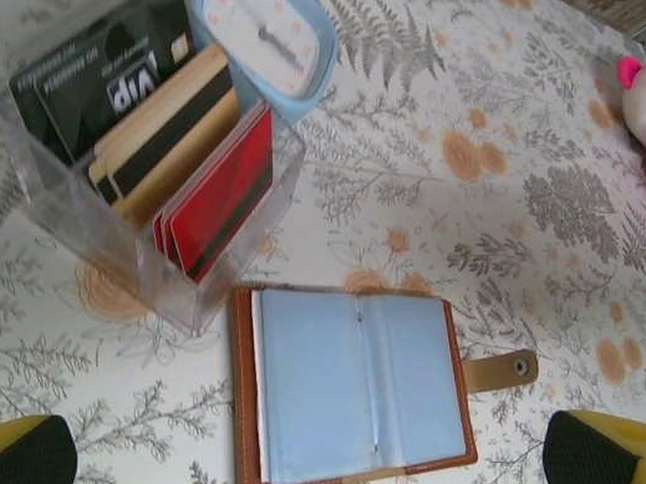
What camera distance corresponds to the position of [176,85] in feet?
0.675

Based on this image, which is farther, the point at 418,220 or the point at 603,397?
the point at 603,397

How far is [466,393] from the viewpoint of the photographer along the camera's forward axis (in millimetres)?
310

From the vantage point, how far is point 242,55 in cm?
26.9

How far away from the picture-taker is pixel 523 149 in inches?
18.33

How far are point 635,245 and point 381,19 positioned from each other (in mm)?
356

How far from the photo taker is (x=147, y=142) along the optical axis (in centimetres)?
19.3

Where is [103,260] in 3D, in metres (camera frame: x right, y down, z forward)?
(-0.098, 0.008, 0.211)

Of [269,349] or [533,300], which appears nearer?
[269,349]

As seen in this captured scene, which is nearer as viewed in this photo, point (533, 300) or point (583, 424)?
point (583, 424)

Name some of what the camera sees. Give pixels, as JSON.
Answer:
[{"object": "clear plastic box", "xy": [212, 289]}]

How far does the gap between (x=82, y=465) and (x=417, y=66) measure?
0.374 metres

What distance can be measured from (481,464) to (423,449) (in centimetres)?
6.0

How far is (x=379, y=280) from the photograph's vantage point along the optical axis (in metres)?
0.312

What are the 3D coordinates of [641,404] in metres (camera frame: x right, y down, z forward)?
(0.278, 0.143, 0.429)

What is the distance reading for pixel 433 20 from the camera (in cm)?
45.7

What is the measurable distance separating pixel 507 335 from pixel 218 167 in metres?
0.257

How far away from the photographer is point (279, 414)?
0.234 meters
